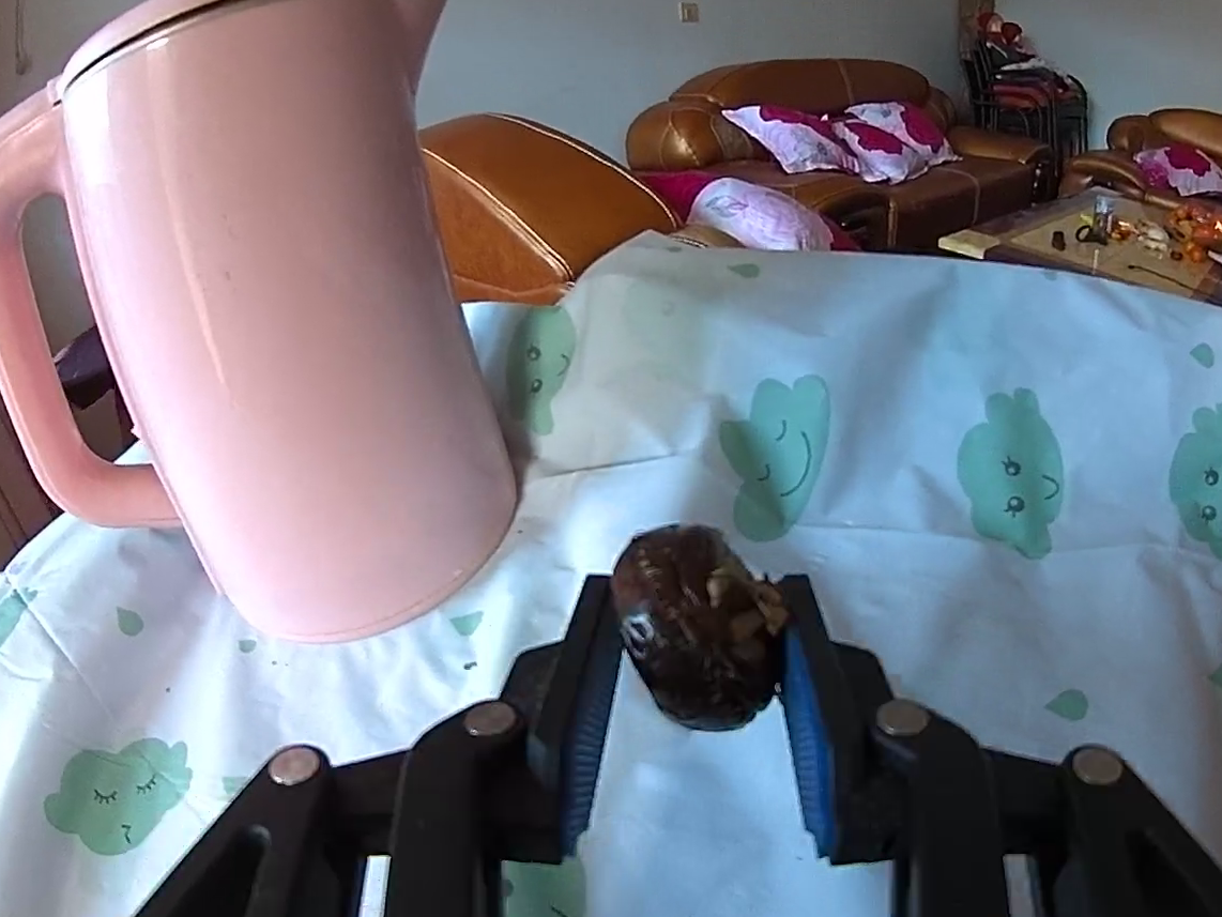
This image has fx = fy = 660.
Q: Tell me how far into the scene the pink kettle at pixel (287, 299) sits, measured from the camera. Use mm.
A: 154mm, roughly.
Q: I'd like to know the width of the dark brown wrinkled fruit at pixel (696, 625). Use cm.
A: 2.6cm, roughly.
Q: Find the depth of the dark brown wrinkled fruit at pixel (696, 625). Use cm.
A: Roughly 9.7cm.
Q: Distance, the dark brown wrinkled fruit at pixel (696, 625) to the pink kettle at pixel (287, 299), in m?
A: Approximately 0.142m.
